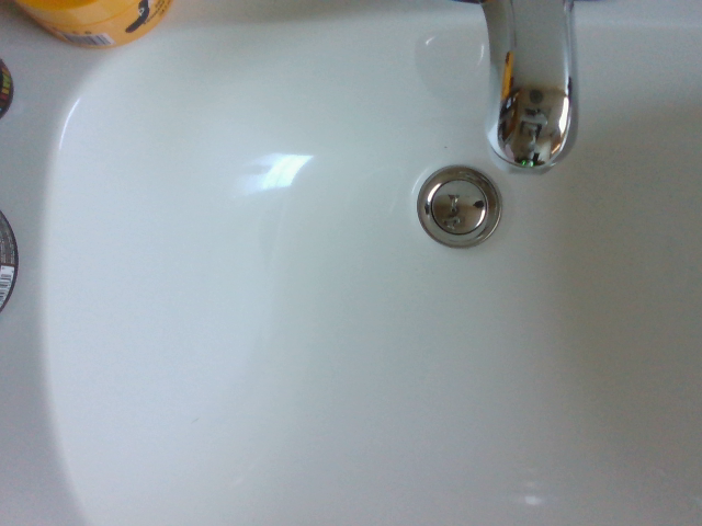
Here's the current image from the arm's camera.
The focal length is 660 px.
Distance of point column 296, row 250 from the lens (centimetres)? 37.3 cm from the camera.
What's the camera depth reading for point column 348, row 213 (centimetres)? About 37.3 cm from the camera.
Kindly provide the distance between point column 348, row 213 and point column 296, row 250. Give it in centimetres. Straight line: 3.6 cm.
